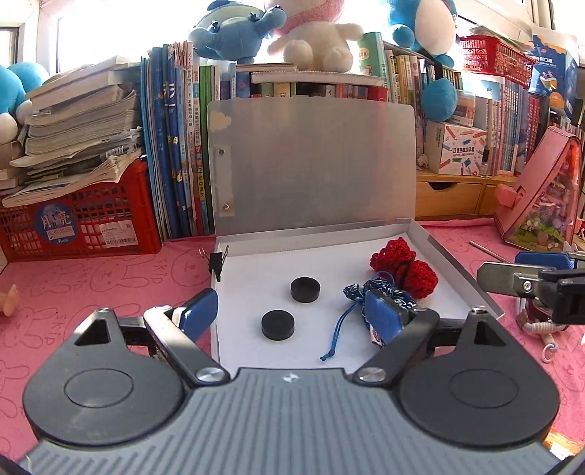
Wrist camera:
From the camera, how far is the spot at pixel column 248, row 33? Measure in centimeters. 32.7
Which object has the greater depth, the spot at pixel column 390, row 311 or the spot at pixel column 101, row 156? spot at pixel column 101, row 156
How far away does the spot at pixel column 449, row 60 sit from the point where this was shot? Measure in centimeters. 42.4
